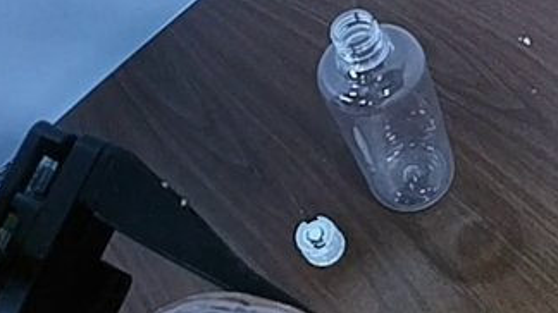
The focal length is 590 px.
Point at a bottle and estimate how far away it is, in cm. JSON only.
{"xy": [371, 74], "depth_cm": 32.6}
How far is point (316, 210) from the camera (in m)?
0.464
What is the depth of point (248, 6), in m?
0.653
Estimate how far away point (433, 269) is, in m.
0.389
